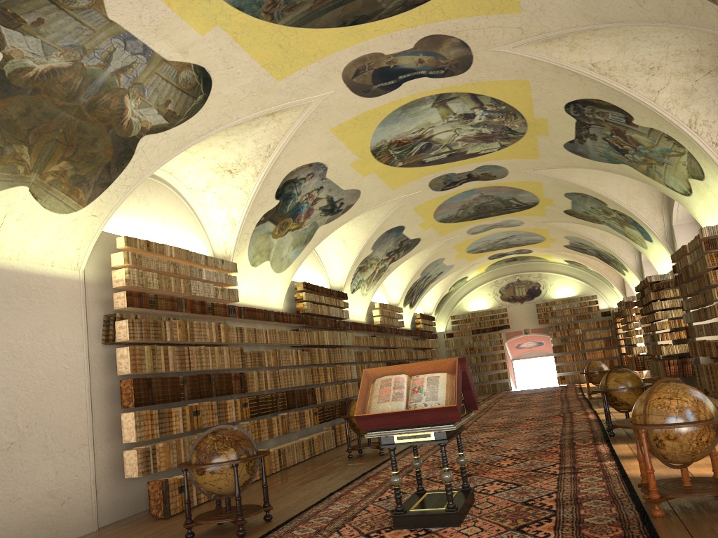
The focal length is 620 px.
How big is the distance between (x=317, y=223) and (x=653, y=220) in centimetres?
1032

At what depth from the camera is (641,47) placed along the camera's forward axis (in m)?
10.6

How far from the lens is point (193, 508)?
34.9 feet

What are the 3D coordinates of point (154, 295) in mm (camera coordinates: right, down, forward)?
(-3728, 253, 11338)

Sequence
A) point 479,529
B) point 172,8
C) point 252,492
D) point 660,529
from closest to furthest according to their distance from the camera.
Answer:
point 660,529, point 479,529, point 172,8, point 252,492

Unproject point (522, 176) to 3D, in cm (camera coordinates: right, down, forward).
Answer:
(501, -324, 1912)

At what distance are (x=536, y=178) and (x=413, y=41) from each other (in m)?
9.66

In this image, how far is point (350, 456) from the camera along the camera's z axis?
48.2 ft

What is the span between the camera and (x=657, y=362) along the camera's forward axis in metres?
19.9

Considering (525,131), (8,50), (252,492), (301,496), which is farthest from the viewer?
(525,131)

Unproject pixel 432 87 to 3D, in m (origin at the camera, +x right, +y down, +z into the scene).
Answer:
(1.50, -3.95, 12.69)

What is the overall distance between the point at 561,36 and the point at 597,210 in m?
11.8

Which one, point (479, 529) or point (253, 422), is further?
point (253, 422)

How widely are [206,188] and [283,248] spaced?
3.44 meters

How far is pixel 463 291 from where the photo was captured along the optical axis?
1514 inches

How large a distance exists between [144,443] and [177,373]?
1.71m

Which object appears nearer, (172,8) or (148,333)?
(172,8)

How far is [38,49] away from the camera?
25.8ft

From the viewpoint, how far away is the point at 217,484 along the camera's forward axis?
838cm

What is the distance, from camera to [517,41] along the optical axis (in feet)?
35.2

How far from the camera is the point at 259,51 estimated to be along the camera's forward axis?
10.0 metres

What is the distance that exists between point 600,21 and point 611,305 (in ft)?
94.9

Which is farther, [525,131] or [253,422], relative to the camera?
[525,131]
